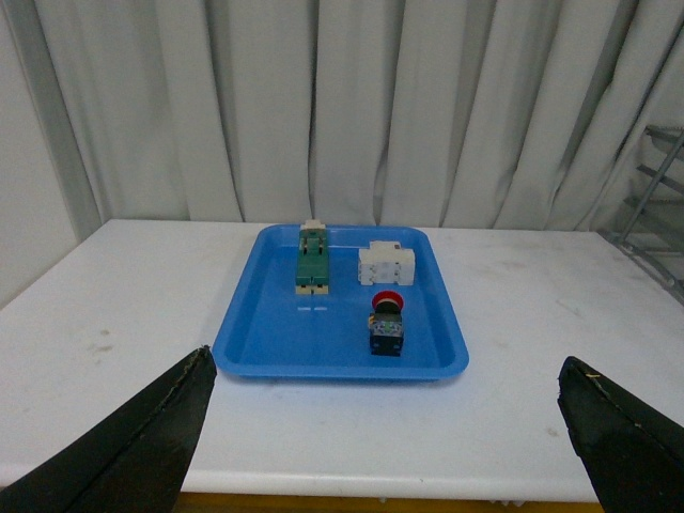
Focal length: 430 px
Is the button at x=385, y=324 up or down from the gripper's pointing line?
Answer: Down.
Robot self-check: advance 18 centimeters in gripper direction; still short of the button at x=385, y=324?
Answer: Yes.
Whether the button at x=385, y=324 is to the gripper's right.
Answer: Yes.
